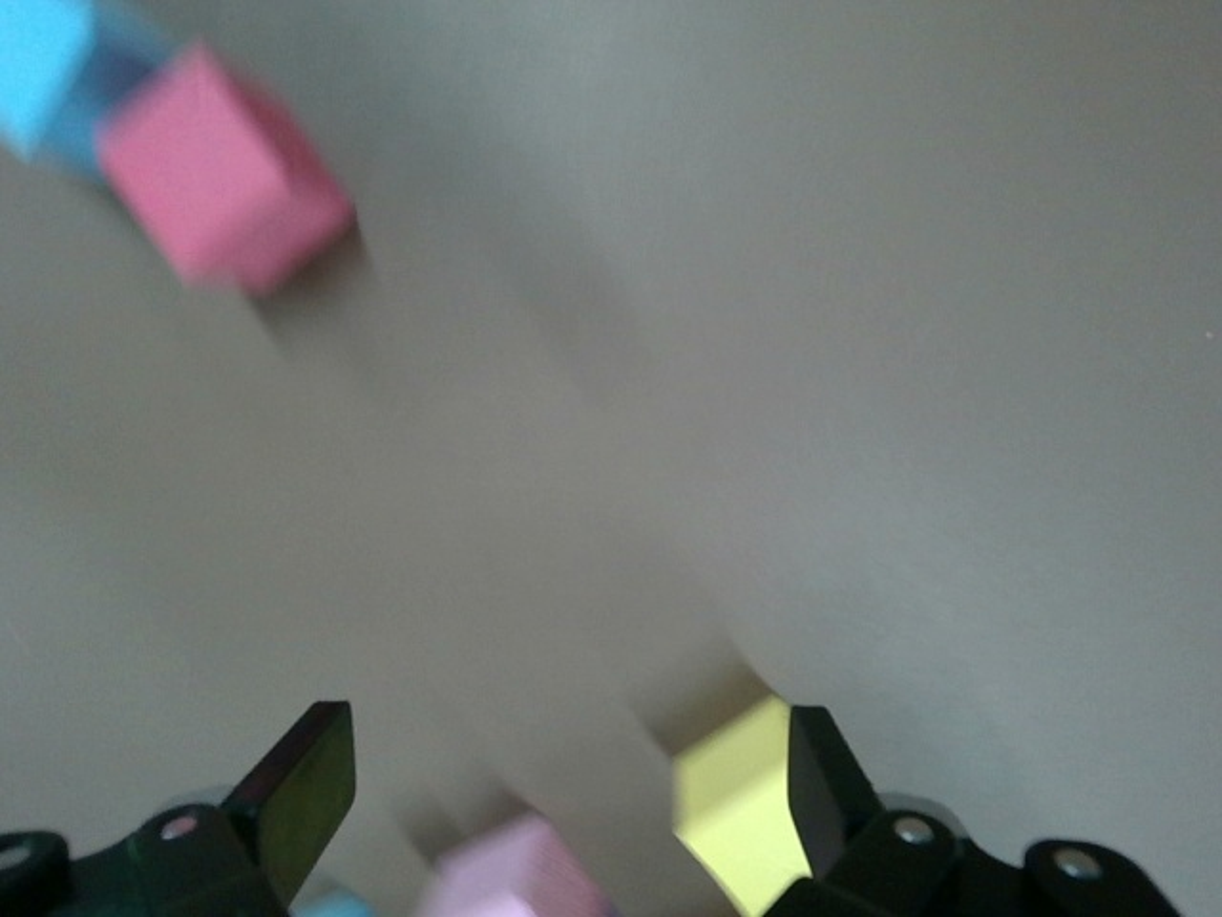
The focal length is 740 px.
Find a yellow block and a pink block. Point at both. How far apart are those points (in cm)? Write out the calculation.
Yellow block: at (732, 778), depth ≈ 32.8 cm
Pink block: at (210, 161), depth ≈ 28.5 cm
Offset across the image ≈ 33.2 cm
Depth offset = 32.8 - 28.5 = 4.3 cm
Distance = sqrt(offset across the image^2 + depth offset^2) = sqrt(33.2^2 + 4.3^2) = 33.5 cm
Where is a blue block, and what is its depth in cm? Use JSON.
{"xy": [73, 56], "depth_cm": 28.5}
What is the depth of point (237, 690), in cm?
39.0
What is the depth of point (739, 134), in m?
0.325
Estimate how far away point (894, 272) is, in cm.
32.9
